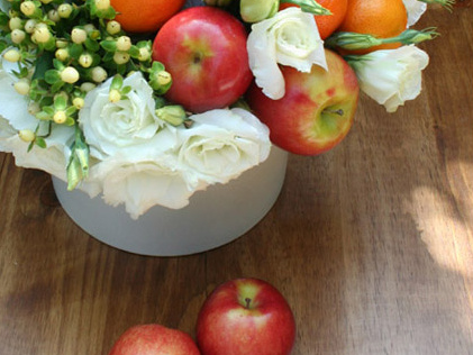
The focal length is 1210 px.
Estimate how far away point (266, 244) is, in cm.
92.0
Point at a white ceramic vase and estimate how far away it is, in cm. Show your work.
Location: (185, 221)
Endpoints: (84, 230), (278, 197)
Size in pixels = sqrt((278 - 84)^2 + (230 - 197)^2) = 197 px
Real size: about 14.6 cm
Distance = focal length * real size / size in pixels = 1210 * 14.6 / 197 = 89.7 cm
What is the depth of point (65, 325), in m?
0.868
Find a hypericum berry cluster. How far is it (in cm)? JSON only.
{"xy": [48, 29], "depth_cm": 79.0}
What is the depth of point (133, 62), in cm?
80.9
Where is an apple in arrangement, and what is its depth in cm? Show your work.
Location: (310, 107)
Endpoints: (270, 129), (356, 81)
Size in pixels = sqrt((356 - 270)^2 + (129 - 81)^2) = 98 px
Real size: about 6.7 cm
Distance = focal length * real size / size in pixels = 1210 * 6.7 / 98 = 82.7 cm
